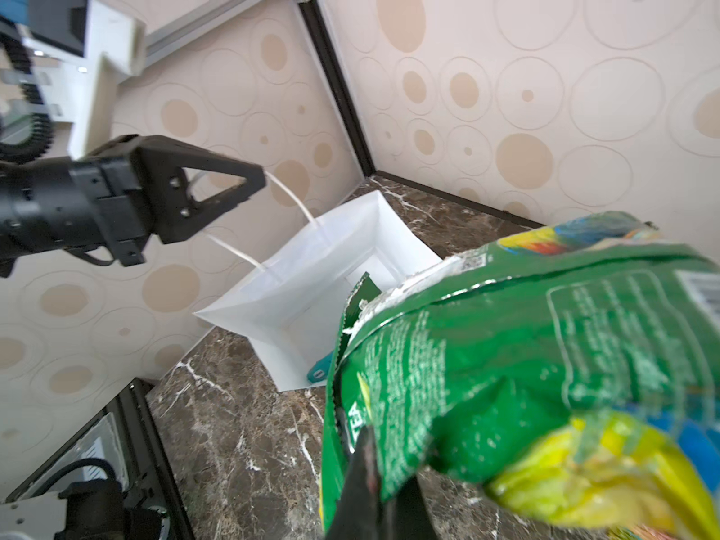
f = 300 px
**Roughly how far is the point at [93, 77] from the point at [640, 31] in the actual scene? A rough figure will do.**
A string stretched from the point at [93, 77] to the point at [640, 31] would measure 20 inches.

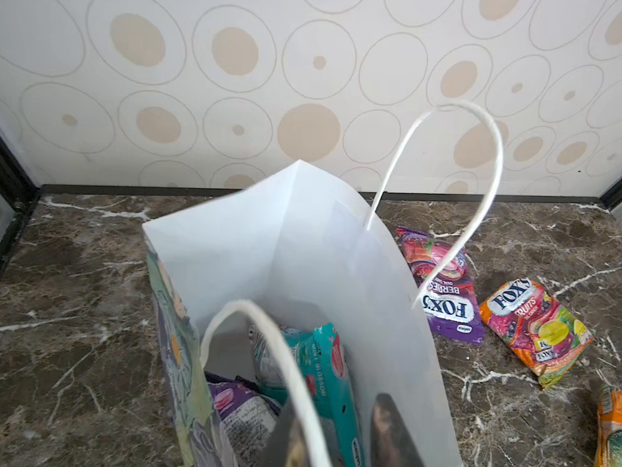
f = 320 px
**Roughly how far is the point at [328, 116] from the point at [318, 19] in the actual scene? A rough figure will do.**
A string stretched from the point at [328, 116] to the point at [318, 19] would measure 5 inches.

